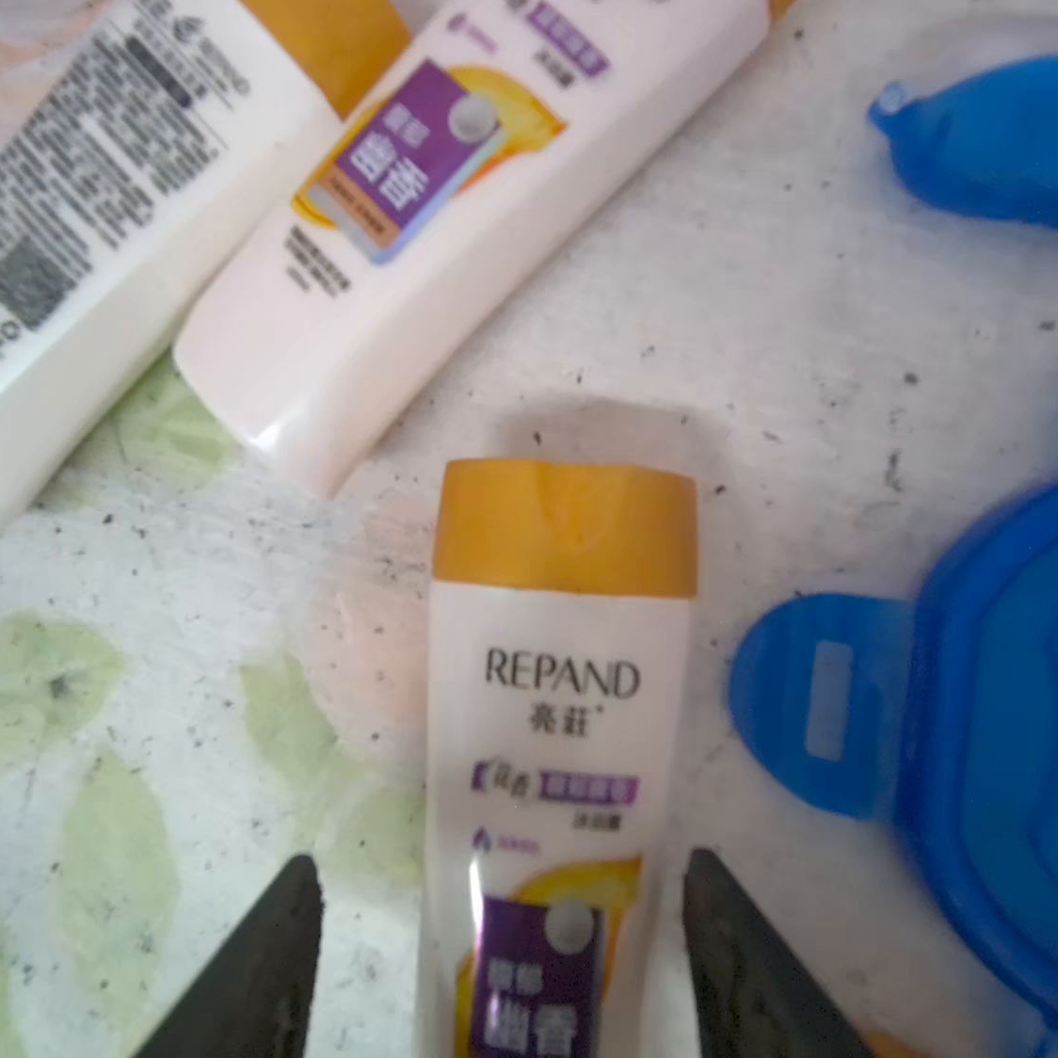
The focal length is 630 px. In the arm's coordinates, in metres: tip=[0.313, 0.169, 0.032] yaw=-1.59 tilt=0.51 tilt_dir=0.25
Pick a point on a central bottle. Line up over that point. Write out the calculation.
Central bottle: at (564, 693)
Spot straight below the gripper: (502, 880)
Offset right in the picture ≈ 0.009 m
Offset up in the picture ≈ 0.026 m
Picture right, in the arm's axes = (cos(yaw), sin(yaw)) = (cos(-1.59), sin(-1.59)) = (-0.019, -1.000)
Picture up, in the arm's axes = (-sin(yaw), cos(yaw)) = (1.000, -0.019)
Move = offset right × picture right + offset up × picture up = 0.009 × (-0.019, -1.000) + 0.026 × (1.000, -0.019) = (0.026, -0.009) m
Goal = tip + move = (0.313, 0.169) + (0.026, -0.009) = (0.339, 0.160) m
Length of the move = √(0.026² + (-0.009)²) = 0.028 m
Lined up to begin with (within 0.02 m)? 0.028 ≥ 0.02, so no
